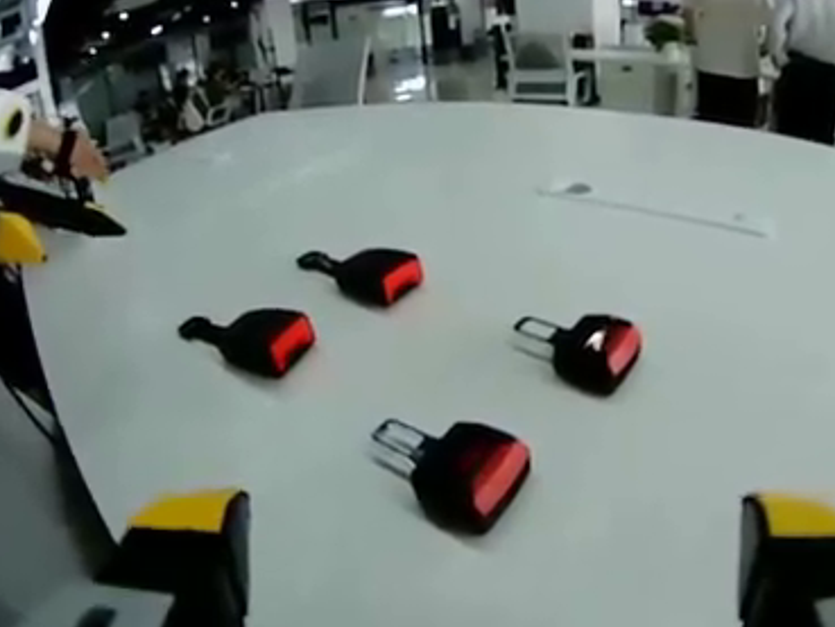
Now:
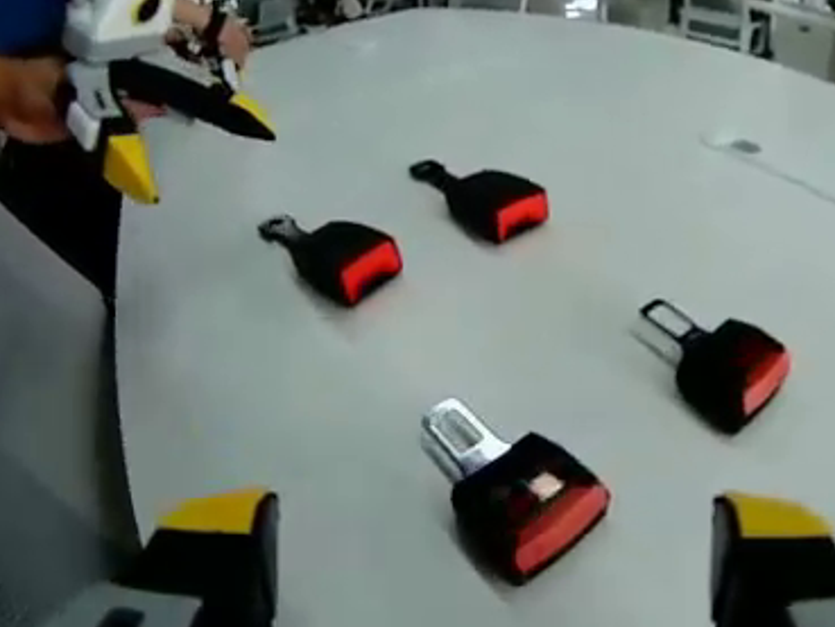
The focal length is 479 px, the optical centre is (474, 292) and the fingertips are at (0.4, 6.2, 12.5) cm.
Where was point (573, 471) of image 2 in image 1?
[499, 439]
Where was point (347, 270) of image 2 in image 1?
[274, 344]
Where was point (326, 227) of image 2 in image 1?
[241, 318]
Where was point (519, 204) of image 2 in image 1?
[399, 271]
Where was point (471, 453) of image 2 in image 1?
[416, 449]
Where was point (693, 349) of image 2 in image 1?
[561, 344]
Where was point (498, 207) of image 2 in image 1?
[383, 275]
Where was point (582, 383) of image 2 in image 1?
[482, 387]
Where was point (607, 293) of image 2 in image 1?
[484, 323]
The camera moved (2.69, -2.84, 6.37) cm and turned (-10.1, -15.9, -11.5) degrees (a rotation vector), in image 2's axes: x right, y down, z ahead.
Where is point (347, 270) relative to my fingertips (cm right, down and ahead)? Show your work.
In image 1: (274, 344)
Lens distortion: too large to triangulate
Depth: about 27.9 cm
Right of the camera: about -7.6 cm
Down from the camera: about -1.3 cm
Offset = (right, down, depth) - fingertips = (-7.6, -1.3, 27.9) - (0.4, 6.2, 12.5) = (-8.0, -7.5, 15.4) cm
Is that point where the fingertips would close? no
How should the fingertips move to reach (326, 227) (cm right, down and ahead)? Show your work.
In image 1: (241, 318)
Lens distortion: too large to triangulate
Depth: about 32.1 cm
Right of the camera: about -10.3 cm
Down from the camera: about -4.5 cm
Offset = (right, down, depth) - fingertips = (-10.3, -4.5, 32.1) - (0.4, 6.2, 12.5) = (-10.7, -10.7, 19.6) cm
Is that point where the fingertips would close? no
